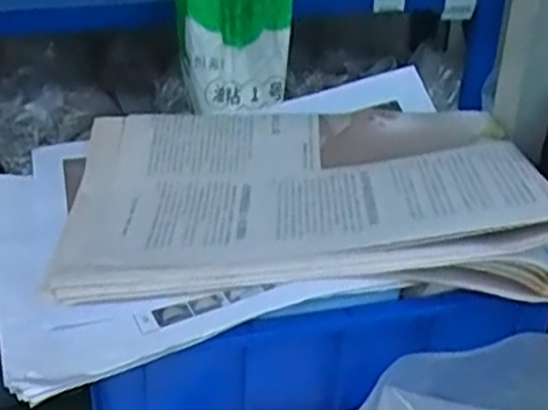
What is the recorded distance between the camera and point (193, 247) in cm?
43.9

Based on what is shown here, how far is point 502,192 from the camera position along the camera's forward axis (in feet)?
1.425

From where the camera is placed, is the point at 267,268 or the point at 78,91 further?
the point at 78,91

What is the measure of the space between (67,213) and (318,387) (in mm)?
183

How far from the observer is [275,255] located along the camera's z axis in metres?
0.423

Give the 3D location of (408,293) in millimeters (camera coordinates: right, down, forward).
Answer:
(73, 48, 432)

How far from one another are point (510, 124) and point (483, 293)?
0.148 meters

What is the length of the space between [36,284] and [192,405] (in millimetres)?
108

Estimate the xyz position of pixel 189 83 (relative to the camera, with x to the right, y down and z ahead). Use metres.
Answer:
(-0.163, -0.235, 1.508)

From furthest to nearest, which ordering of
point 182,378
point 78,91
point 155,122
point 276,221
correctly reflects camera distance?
point 78,91
point 155,122
point 276,221
point 182,378

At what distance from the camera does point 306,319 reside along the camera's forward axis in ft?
1.365

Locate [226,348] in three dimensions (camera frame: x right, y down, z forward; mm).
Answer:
(-25, 74, 404)

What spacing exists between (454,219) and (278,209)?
4.07 inches

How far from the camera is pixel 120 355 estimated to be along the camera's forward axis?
0.373m

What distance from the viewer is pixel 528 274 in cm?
41.5

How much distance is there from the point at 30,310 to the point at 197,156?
161 mm

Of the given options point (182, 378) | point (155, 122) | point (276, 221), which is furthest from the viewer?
point (155, 122)

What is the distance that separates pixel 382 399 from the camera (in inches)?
13.11

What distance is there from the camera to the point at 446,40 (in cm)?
189.6

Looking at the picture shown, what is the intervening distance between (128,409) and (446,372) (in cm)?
16.7

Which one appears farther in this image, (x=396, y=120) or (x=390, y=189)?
(x=396, y=120)

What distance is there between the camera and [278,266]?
41.6 centimetres
